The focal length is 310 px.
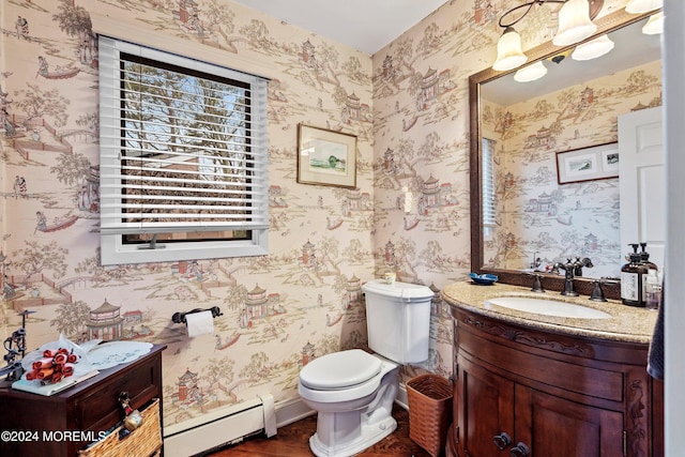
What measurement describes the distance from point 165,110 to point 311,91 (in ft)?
3.13

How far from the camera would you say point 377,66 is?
2.51 m

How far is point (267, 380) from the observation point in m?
2.00

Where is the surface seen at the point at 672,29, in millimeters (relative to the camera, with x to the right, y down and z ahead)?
(339, -204, 321)

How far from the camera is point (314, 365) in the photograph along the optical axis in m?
1.85

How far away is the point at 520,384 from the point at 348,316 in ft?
4.65

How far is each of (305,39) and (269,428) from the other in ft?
8.44

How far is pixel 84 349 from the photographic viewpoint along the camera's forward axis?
1.28 m

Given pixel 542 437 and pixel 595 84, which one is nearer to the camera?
pixel 542 437

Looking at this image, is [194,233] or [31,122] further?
[194,233]

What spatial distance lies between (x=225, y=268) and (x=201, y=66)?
1.19 m

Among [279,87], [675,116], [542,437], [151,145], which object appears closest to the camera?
[675,116]

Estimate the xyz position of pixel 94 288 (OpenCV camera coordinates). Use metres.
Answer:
(-1.21, 0.29, 1.53)

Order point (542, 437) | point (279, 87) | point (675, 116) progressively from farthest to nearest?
point (279, 87)
point (542, 437)
point (675, 116)

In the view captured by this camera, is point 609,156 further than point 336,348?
No

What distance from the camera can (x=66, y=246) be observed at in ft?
4.85

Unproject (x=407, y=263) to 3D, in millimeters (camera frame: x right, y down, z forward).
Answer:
(466, 254, 2254)

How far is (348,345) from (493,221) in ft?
4.51

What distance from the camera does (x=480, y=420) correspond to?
1.25 m

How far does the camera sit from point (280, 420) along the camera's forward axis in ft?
6.63

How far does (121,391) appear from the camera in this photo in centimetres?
125

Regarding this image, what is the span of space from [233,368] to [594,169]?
7.05 feet

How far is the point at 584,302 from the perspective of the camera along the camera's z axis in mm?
1286
